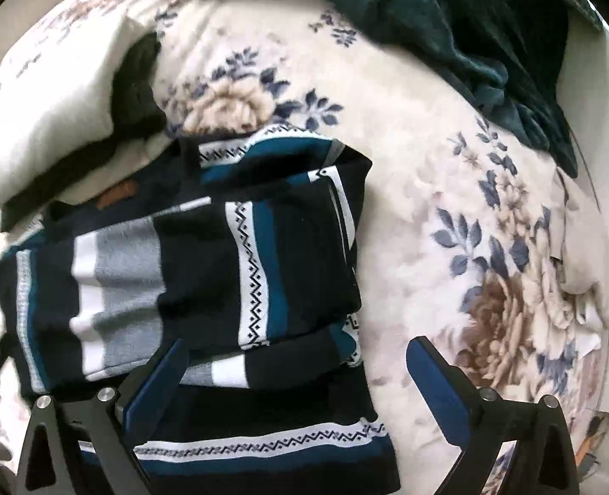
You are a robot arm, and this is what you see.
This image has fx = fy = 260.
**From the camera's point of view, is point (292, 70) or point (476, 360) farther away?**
Point (292, 70)

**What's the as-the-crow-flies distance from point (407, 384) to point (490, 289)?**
14.2 centimeters

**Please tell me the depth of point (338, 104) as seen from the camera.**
26.0 centimeters

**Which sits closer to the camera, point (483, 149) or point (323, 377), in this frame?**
Point (323, 377)

